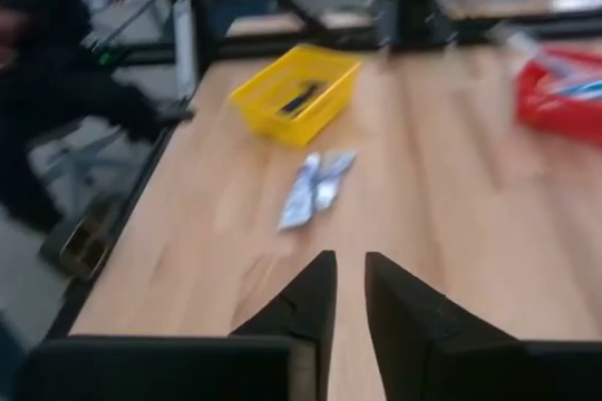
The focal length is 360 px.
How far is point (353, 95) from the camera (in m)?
0.53
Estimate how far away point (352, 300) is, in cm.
31.7
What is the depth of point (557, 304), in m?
0.30
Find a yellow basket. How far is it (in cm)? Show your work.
Location: (311, 65)
Edge pixels: (253, 130), (351, 56)
Size in pixels = √((351 − 253)² + (130 − 56)²) = 123 px
Actual size ≈ 16.5 cm
Distance = focal length × actual size / size in pixels = 360 × 16.5 / 123 = 48.3 cm
